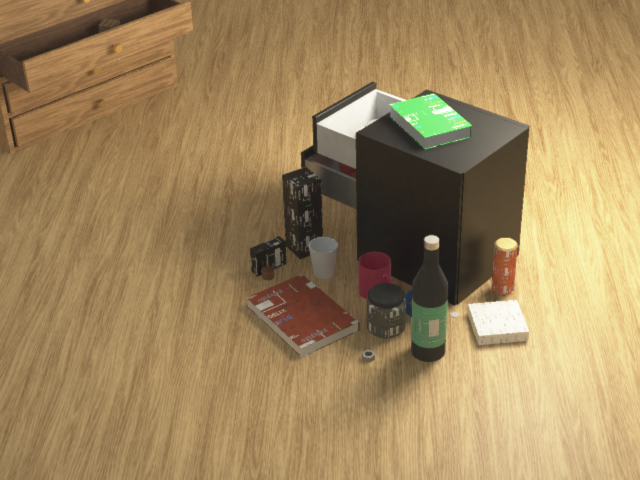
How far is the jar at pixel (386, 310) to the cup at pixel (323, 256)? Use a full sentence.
The straight-line distance between the jar at pixel (386, 310) and the cup at pixel (323, 256) is 0.26 metres.
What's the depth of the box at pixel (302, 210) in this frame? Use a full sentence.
Looking through the camera, the box at pixel (302, 210) is about 2.86 metres away.
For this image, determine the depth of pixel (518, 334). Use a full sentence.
From where the picture was taken, pixel (518, 334) is about 2.64 metres away.
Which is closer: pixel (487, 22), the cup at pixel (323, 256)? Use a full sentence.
Between pixel (487, 22) and the cup at pixel (323, 256), the one more in the foreground is the cup at pixel (323, 256).
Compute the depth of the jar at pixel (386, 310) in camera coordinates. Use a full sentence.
Judging by eye, the jar at pixel (386, 310) is 2.63 metres from the camera.
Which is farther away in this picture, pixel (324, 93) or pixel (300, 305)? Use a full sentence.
Of pixel (324, 93) and pixel (300, 305), the camera is farther from pixel (324, 93).
